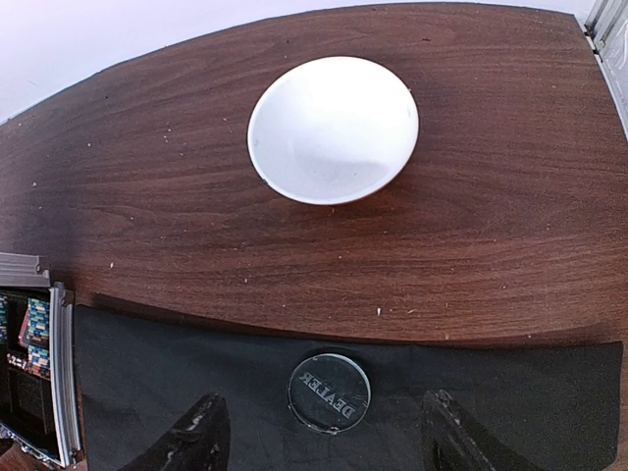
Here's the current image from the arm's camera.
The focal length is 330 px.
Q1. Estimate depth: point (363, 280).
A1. Point (363, 280) is at a depth of 9.5 in.

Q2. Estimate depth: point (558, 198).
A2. Point (558, 198) is at a depth of 8.6 in.

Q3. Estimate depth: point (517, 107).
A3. Point (517, 107) is at a depth of 9.6 in.

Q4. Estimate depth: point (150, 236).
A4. Point (150, 236) is at a depth of 11.5 in.

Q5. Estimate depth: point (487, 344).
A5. Point (487, 344) is at a depth of 8.2 in.

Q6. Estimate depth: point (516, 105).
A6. Point (516, 105) is at a depth of 9.6 in.

